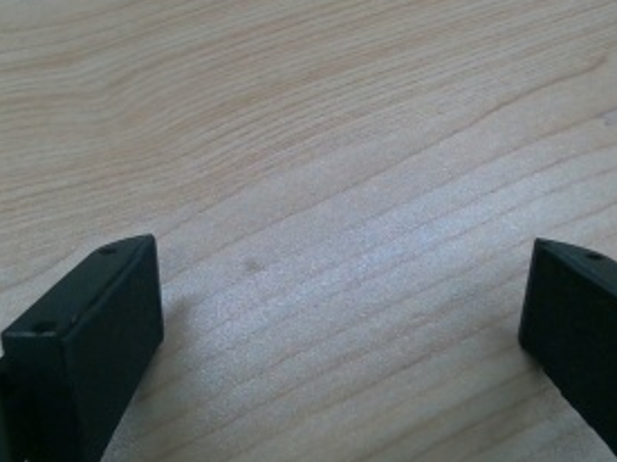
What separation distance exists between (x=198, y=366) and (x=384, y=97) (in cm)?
8.8

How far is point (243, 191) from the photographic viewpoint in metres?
0.122

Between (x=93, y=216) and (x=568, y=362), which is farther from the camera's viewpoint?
(x=93, y=216)

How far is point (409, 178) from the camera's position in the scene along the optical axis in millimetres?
126

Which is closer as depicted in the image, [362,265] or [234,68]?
[362,265]

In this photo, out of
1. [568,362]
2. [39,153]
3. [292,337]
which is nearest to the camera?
[568,362]

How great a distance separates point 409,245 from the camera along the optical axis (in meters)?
0.116

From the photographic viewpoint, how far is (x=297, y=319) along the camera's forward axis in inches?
4.20

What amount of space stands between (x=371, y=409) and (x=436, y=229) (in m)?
0.045

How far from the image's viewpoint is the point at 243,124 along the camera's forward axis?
13.3 centimetres

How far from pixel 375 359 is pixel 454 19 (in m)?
0.113

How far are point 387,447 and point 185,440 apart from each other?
39 millimetres

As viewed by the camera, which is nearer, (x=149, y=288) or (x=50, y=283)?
(x=149, y=288)

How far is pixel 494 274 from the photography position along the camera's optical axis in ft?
0.371

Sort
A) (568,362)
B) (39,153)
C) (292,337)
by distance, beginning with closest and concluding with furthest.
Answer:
(568,362) → (292,337) → (39,153)

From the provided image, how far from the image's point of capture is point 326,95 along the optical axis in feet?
0.454

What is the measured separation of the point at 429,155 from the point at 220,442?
86 mm

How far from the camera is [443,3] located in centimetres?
15.9

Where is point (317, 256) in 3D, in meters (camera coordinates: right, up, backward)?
(0.002, -0.006, -0.114)

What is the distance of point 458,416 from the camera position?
0.320ft

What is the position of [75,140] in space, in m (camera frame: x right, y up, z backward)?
(-0.063, 0.024, -0.129)

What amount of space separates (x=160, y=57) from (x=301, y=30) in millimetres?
44

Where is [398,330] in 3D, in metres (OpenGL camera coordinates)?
(0.019, -0.022, -0.106)
